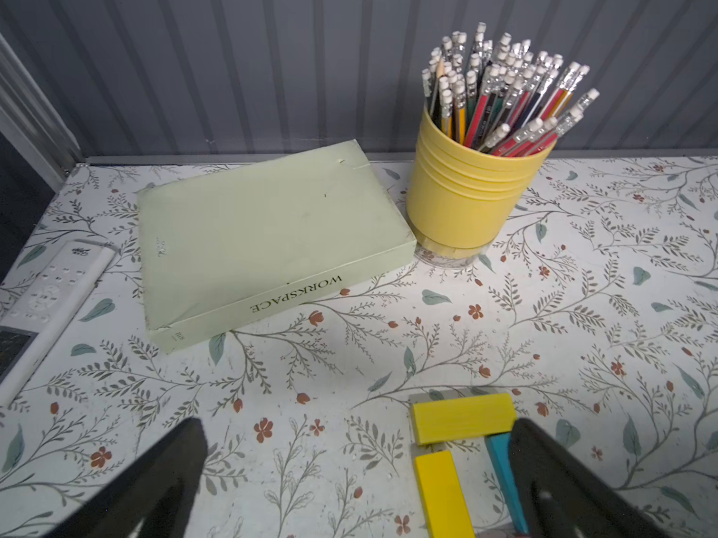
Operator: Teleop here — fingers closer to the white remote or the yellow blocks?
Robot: The yellow blocks
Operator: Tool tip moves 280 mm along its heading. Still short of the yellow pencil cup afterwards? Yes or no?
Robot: No
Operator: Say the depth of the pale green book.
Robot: 334 mm
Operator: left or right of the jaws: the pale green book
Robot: Left
